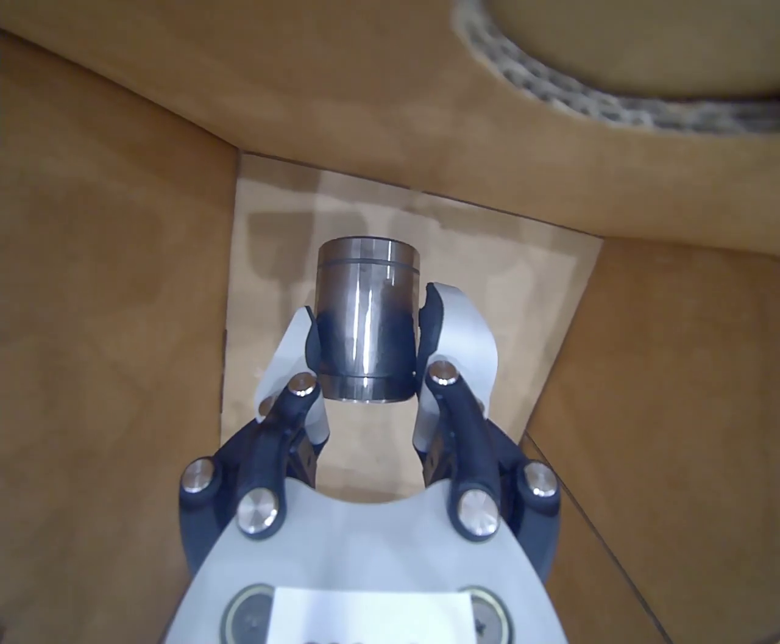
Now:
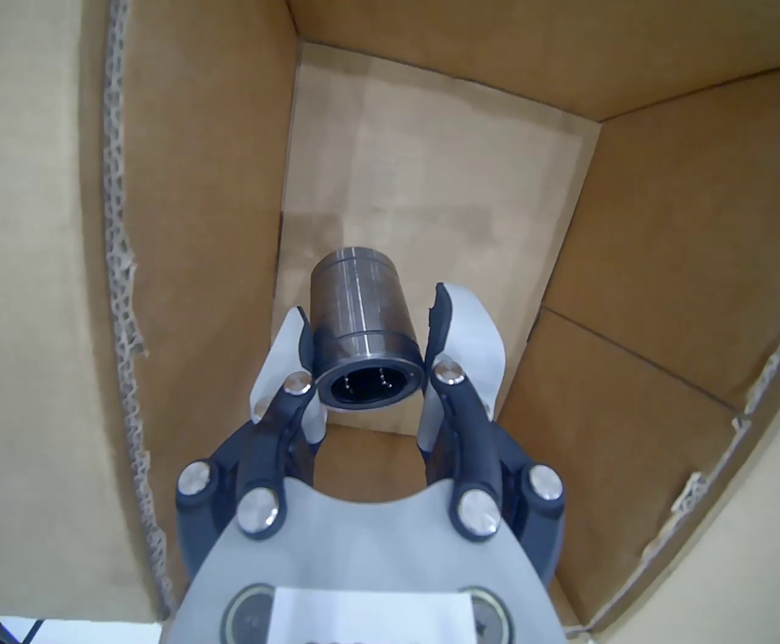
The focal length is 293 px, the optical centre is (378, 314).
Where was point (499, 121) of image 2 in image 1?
[476, 239]
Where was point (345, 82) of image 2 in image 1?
[293, 197]
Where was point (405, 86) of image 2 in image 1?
[363, 202]
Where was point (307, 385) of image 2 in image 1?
on the gripper
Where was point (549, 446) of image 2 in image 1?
hidden
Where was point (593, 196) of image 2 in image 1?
[587, 328]
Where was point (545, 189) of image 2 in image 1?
[530, 312]
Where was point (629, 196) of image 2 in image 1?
[627, 350]
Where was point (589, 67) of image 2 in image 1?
[582, 209]
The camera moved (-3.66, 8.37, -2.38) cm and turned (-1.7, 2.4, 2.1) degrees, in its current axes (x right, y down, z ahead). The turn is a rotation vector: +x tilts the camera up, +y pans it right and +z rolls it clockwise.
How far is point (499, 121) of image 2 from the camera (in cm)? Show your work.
Same point in image 1: (476, 239)
Lens distortion: too large to triangulate
Estimated depth: about 19.5 cm
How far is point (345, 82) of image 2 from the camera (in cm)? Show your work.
Same point in image 1: (293, 197)
Lens distortion: too large to triangulate
Estimated depth: about 18.5 cm
